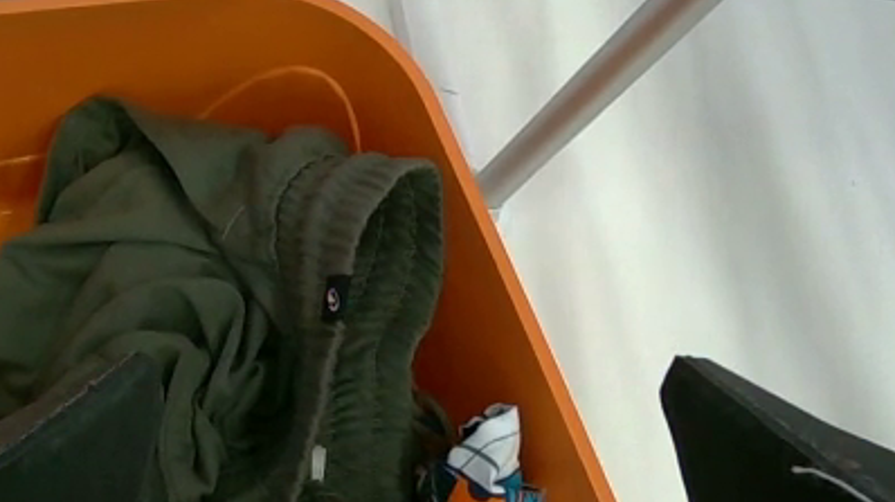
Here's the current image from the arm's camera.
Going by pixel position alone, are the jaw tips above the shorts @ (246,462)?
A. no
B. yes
B
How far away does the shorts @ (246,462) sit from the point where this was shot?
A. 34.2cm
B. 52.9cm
A
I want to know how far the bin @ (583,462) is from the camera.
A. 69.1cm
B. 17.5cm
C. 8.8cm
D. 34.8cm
D
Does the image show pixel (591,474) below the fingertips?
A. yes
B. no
A
